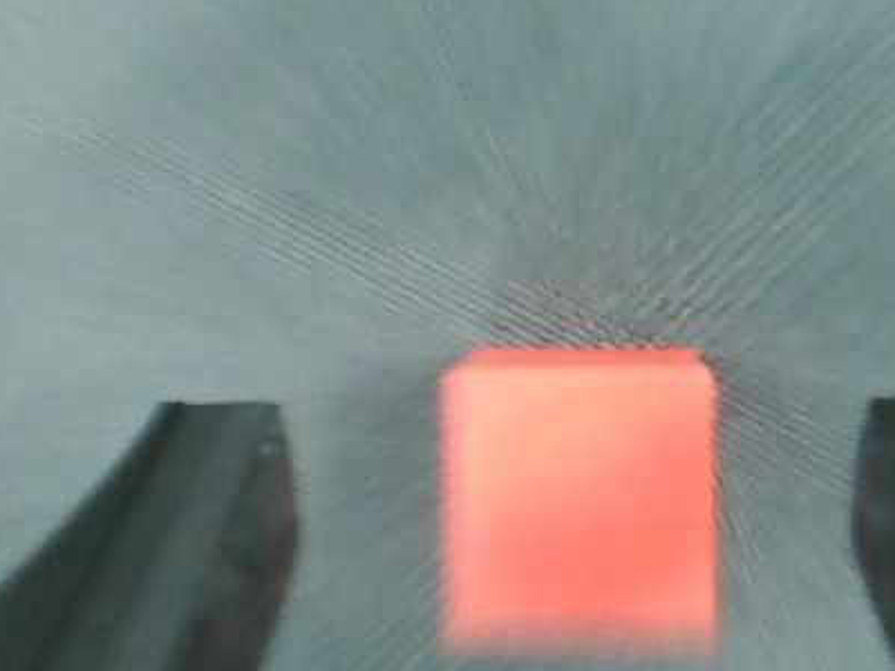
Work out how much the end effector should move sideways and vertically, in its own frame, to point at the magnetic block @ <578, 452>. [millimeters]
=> Move the gripper 3 mm to the right and 32 mm down.
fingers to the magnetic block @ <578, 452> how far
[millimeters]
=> 55 mm, roughly.
